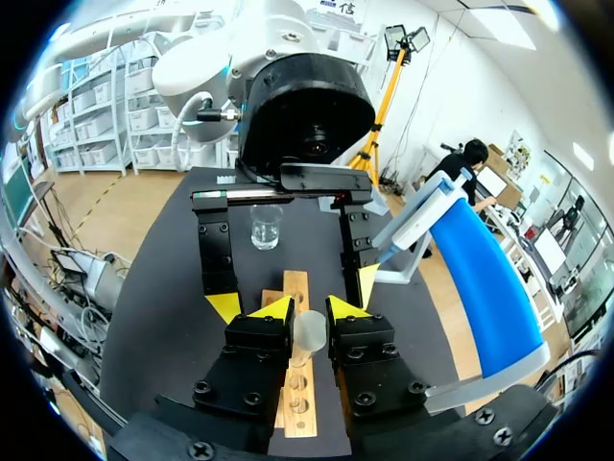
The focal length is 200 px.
distance from pixel (331, 58) to pixel (199, 360) (meters): 0.380
nearer to lens (pixel (446, 139) / pixel (458, 314)): pixel (458, 314)
camera-to-pixel (199, 360) distance (meters): 0.227
closest to lens, pixel (360, 281) or pixel (325, 347): pixel (360, 281)
pixel (331, 58) z distance from camera (meters): 0.074
line length pixel (360, 281) to pixel (424, 128) (meters): 2.775
pixel (424, 128) depth (meters): 2.129
pixel (446, 139) / pixel (325, 347) distance (meters): 3.077
